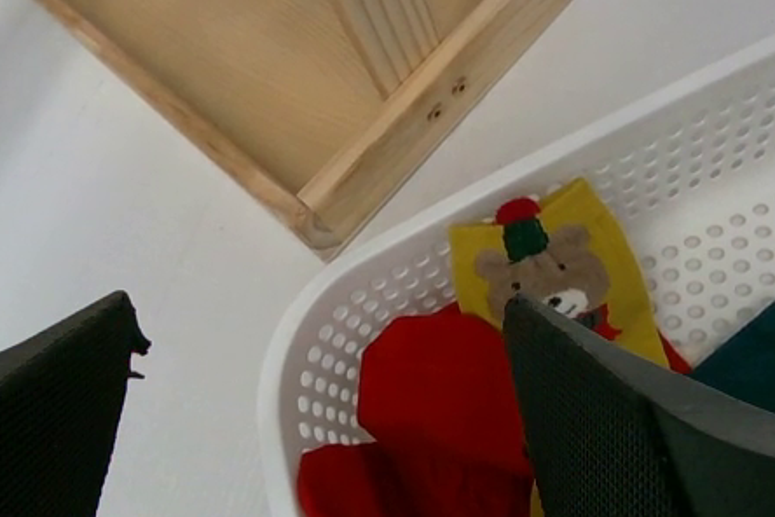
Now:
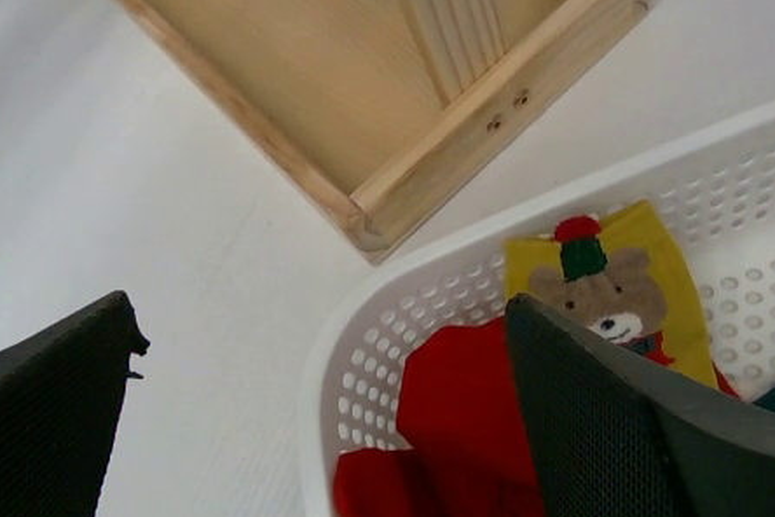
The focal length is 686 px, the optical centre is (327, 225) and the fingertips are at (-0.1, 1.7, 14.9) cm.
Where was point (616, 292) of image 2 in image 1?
[560, 269]
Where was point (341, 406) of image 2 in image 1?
[300, 405]
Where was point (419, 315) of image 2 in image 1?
[372, 308]
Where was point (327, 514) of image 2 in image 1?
[293, 514]
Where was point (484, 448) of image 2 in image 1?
[445, 433]
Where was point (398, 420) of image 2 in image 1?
[359, 413]
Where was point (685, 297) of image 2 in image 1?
[626, 269]
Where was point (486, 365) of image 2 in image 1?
[442, 353]
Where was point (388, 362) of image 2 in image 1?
[345, 357]
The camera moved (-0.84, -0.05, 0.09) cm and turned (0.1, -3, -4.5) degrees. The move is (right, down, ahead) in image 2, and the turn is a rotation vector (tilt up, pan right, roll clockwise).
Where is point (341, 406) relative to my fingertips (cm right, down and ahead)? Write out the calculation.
Match in image 1: (300, 405)
Lens distortion: small
Corrected for the turn = (300, 405) rotated by (-0.1, 3, 4.5) degrees = (322, 405)
Parallax in x = 322 - 341 = -19 px
Pixels from centre = 322 - 327 = -5 px
Depth = (focal length * move right - pixels from centre * move ahead) / parallax = (686 * (-0.84) - (-5) * 0.09) / (-19) = (-576.24 - (-0.45)) / (-19) = -575.79 / (-19) = 30.3 cm
Right of the camera = (x - centre x) * depth / focal length = (341 - 327) * 30.3 / 686 = 0.6 cm
Down from the camera = (y - centre y) * depth / focal length = (406 - 225) * 30.3 / 686 = 8.0 cm
Offset = (right, down, depth) - fingertips = (0.6, 8.0, 30.3) - (-0.1, 1.7, 14.9) = (0.7, 6.3, 15.4) cm
Would closing now pinch that exact spot? no
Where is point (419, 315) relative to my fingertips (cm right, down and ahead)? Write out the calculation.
Match in image 1: (372, 308)
Lens distortion: small
Corrected for the turn = (372, 308) rotated by (-0.1, 3, 4.5) degrees = (401, 314)
Parallax in x = 401 - 419 = -18 px
Pixels from centre = 401 - 327 = 74 px
Depth = (focal length * move right - pixels from centre * move ahead) / parallax = (686 * (-0.84) - 74 * 0.09) / (-18) = (-576.24 - 6.66) / (-18) = -582.9 / (-18) = 32.4 cm
Right of the camera = (x - centre x) * depth / focal length = (419 - 327) * 32.4 / 686 = 4.3 cm
Down from the camera = (y - centre y) * depth / focal length = (315 - 225) * 32.4 / 686 = 4.3 cm
Offset = (right, down, depth) - fingertips = (4.3, 4.3, 32.4) - (-0.1, 1.7, 14.9) = (4.4, 2.6, 17.5) cm
Would closing now pinch that exact spot? no
